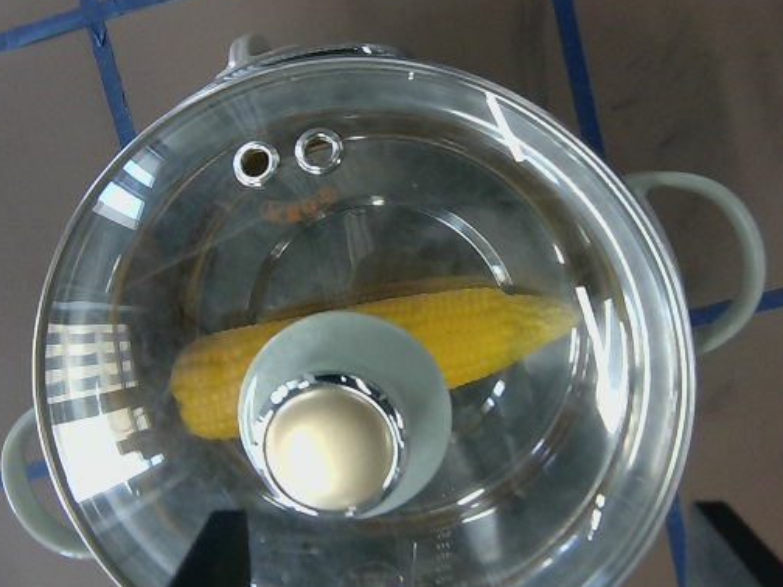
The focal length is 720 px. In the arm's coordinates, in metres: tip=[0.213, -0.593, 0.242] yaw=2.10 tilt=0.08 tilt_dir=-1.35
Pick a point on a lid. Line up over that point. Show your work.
Lid: pixel (518, 261)
Going straight down, the gripper lands at: (464, 369)
Error right in the picture ≈ 0.025 m
Error up in the picture ≈ 0.043 m
Picture right, in the arm's axes = (cos(yaw), sin(yaw)) = (cos(2.10), sin(2.10)) = (-0.505, 0.863)
Picture up, in the arm's axes = (-sin(yaw), cos(yaw)) = (-0.863, -0.505)
Move = error right × picture right + error up × picture up = 0.025 × (-0.505, 0.863) + 0.043 × (-0.863, -0.505) = (-0.050, 0.000) m
Target = tip + move = (0.213, -0.593) + (-0.050, 0.000) = (0.163, -0.593) m
Length of the move = √((-0.050)² + 0.000²) = 0.050 m
Lined up before the move (within 0.02 m)? 0.050 ≥ 0.02, so no
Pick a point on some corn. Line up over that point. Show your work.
Corn: pixel (476, 331)
Going straight down, the gripper lands at: (464, 369)
Error right in the picture ≈ 0.005 m
Error up in the picture ≈ 0.015 m
Picture right, in the arm's axes = (cos(yaw), sin(yaw)) = (cos(2.10), sin(2.10)) = (-0.505, 0.863)
Picture up, in the arm's axes = (-sin(yaw), cos(yaw)) = (-0.863, -0.505)
Move = error right × picture right + error up × picture up = 0.005 × (-0.505, 0.863) + 0.015 × (-0.863, -0.505) = (-0.015, -0.003) m
Target = tip + move = (0.213, -0.593) + (-0.015, -0.003) = (0.198, -0.596) m
Length of the move = √((-0.015)² + (-0.003)²) = 0.015 m
Lined up before the move (within 0.02 m)? 0.015 < 0.02, so yes
